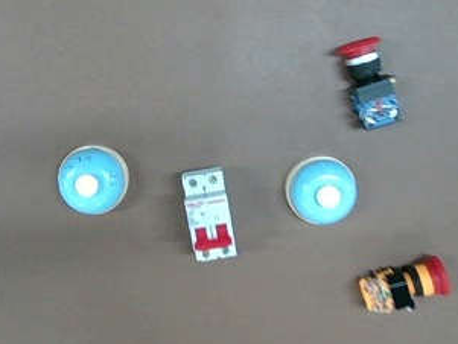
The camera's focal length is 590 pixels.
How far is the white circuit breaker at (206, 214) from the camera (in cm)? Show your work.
True span ≈ 3.4 cm
Endpoints: (188, 218), (229, 210)
Span in pixels = √((229 - 188)² + (218 - 210)²) = 42 px
Depth = focal length × true span / span in pixels = 590 × 3.4 / 42 = 47.8 cm
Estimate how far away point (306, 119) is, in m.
0.547
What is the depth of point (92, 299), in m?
0.568
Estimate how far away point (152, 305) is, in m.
0.569
